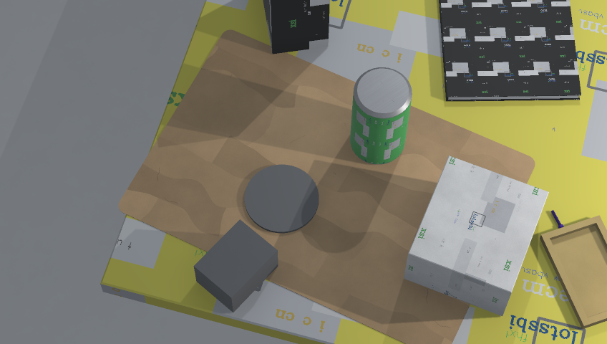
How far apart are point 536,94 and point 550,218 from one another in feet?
0.527

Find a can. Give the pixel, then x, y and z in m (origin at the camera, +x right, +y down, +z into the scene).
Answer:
(380, 115), at (0.086, -0.063, 1.509)

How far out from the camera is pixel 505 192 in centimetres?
151.9

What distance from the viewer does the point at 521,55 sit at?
167.3cm

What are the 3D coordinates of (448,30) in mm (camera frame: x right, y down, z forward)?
(181, -176, 1689)

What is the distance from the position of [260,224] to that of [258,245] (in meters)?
0.061

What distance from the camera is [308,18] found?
1624 mm

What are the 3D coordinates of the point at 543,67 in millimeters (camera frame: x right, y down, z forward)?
(295, -129, 1665)

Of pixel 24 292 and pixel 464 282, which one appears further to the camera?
pixel 24 292

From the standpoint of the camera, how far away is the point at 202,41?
1693 millimetres

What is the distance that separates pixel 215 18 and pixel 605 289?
1.915 ft

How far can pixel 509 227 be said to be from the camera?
1.499m

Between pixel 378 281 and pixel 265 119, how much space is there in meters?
0.249

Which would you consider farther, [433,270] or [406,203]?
[406,203]

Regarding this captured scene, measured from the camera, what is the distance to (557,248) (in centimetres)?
156.6

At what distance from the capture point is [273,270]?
155.2 cm

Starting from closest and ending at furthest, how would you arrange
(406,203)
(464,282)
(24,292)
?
(464,282), (406,203), (24,292)

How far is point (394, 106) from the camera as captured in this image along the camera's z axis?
1.512m

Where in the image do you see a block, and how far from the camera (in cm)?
(236,265), 150.8 cm
